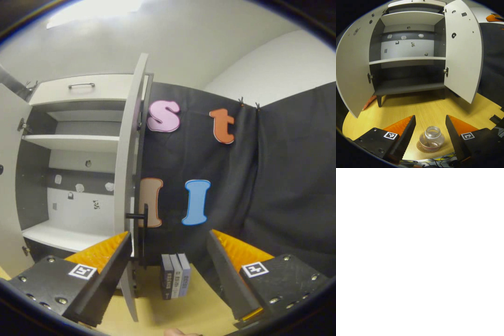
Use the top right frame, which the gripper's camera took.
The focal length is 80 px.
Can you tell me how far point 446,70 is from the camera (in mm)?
389

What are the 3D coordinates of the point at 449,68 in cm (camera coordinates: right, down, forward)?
(15.6, -9.3, 36.9)

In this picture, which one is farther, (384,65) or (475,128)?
(384,65)

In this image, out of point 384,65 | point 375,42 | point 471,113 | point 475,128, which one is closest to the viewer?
point 475,128

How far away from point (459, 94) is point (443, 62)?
24.5 centimetres

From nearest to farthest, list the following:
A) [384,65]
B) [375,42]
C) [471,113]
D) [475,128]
[475,128]
[471,113]
[375,42]
[384,65]

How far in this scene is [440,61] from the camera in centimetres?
47.0

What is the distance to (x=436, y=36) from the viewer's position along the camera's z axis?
50.8 cm

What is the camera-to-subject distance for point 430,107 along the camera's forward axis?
39.8 cm

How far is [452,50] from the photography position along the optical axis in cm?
31.6

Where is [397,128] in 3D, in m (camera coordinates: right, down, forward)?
(-0.037, 0.075, 0.091)

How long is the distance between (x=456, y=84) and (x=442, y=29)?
0.465 meters

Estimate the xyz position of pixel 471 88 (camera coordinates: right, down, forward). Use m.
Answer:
(0.190, 0.017, 0.229)

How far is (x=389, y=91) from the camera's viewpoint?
384mm

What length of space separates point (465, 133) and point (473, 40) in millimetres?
314

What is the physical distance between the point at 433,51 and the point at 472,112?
2.100 ft

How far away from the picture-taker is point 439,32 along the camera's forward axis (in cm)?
43.5

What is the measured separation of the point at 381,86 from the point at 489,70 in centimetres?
100.2

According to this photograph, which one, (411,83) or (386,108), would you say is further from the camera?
(411,83)

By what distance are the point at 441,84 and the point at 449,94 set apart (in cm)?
13.3

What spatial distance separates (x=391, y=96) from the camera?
20.39 inches

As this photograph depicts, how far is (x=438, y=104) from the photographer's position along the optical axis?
1.356 feet

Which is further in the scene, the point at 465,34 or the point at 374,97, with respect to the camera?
the point at 374,97
